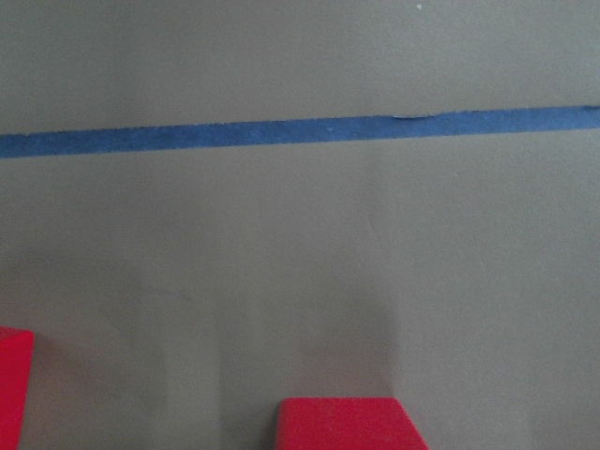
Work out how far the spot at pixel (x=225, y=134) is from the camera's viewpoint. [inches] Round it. I'd estimate 7 in.
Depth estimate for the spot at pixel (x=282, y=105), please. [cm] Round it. Depth: 19 cm.
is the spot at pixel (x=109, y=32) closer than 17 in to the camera yep
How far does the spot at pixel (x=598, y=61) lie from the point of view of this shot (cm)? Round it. That's 19 cm.
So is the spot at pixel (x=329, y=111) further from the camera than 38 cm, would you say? nope
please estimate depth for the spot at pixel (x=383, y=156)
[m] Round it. The camera is 0.19 m from the spot at pixel (x=383, y=156).
